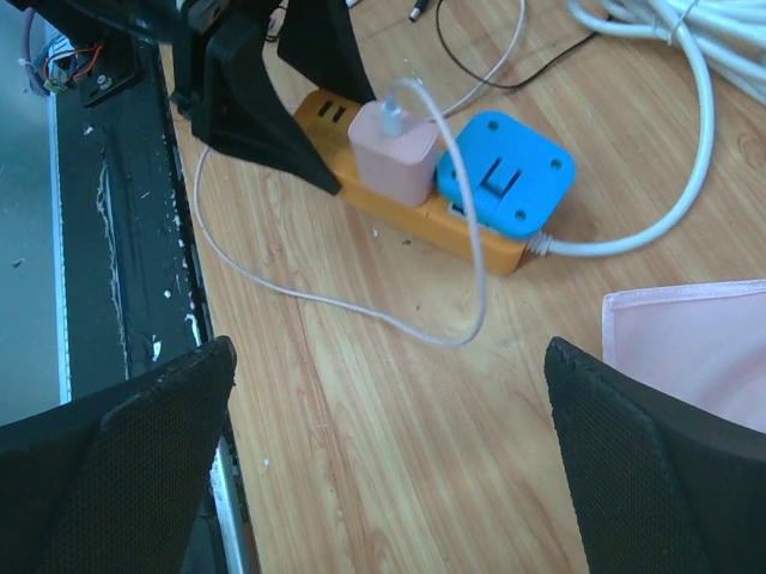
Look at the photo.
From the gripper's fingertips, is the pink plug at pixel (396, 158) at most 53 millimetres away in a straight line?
No

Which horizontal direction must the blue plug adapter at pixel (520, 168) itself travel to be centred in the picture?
Left

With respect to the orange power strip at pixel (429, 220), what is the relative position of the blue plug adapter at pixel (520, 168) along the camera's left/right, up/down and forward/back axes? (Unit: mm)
45 millimetres to the right, then 24 millimetres up, then 23 millimetres back

